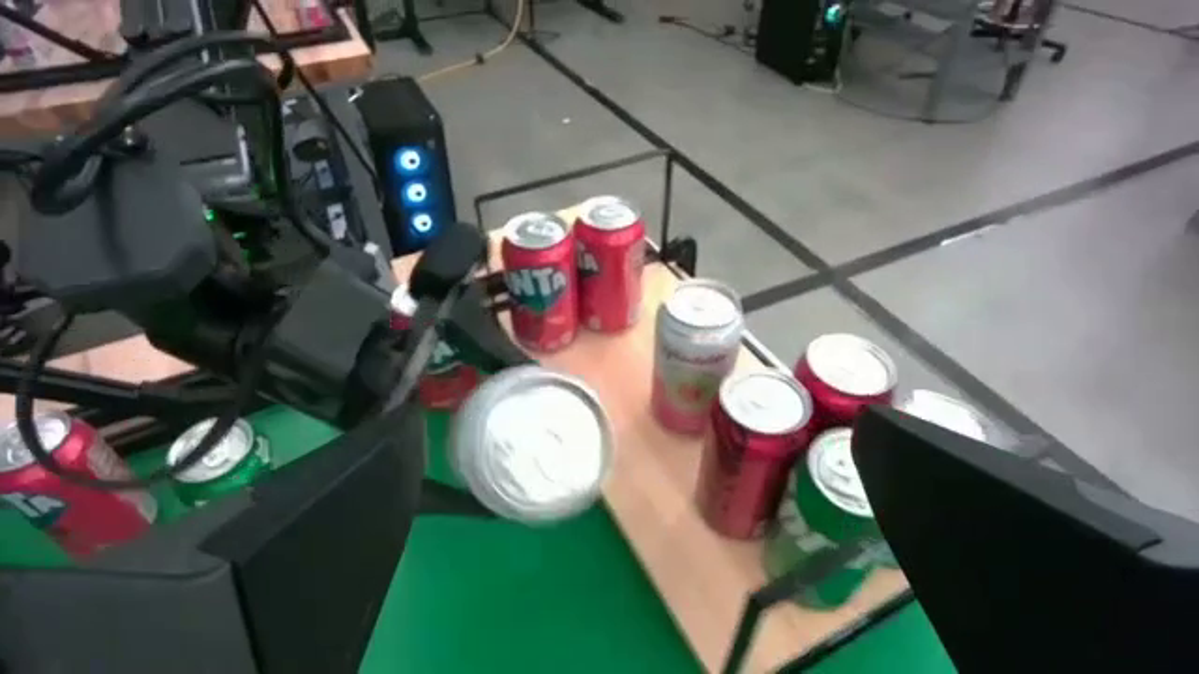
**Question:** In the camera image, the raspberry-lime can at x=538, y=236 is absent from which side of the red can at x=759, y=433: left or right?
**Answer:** right

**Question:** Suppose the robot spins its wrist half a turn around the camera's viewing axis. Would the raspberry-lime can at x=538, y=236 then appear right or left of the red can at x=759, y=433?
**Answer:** right

